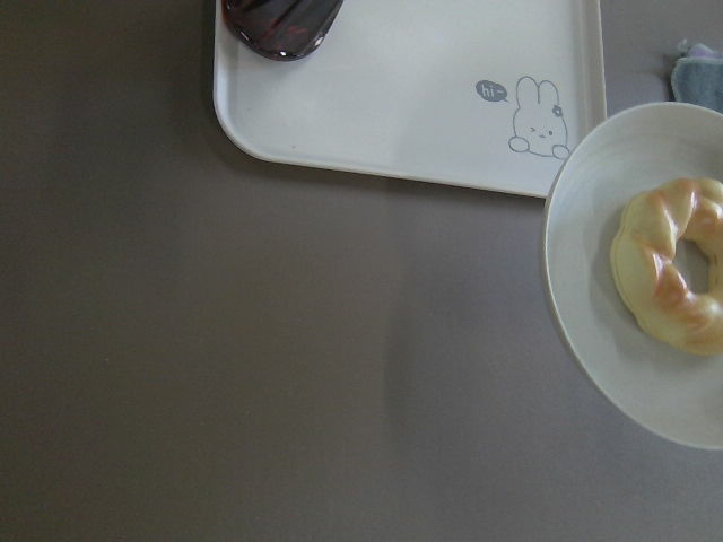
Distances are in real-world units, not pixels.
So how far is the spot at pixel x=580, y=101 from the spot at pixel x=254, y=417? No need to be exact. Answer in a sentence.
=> As the crow flies, the spot at pixel x=580, y=101 to the spot at pixel x=254, y=417 is 0.34 m.
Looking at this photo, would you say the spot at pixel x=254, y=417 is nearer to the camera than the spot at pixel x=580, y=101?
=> Yep
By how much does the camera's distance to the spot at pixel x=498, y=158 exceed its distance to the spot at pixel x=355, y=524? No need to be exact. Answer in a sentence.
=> The spot at pixel x=498, y=158 sits deeper in the scene than the spot at pixel x=355, y=524, by 0.06 m.
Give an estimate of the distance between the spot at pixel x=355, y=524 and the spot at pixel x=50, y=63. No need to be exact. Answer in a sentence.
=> The estimated distance from the spot at pixel x=50, y=63 to the spot at pixel x=355, y=524 is 0.33 m.
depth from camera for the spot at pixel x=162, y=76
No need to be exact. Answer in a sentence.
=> The range from the camera to the spot at pixel x=162, y=76 is 0.32 m.
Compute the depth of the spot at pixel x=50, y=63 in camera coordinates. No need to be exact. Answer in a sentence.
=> The camera depth at the spot at pixel x=50, y=63 is 0.30 m.
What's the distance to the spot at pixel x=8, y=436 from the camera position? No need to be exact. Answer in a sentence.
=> Relative to the camera, the spot at pixel x=8, y=436 sits at a depth of 0.27 m.
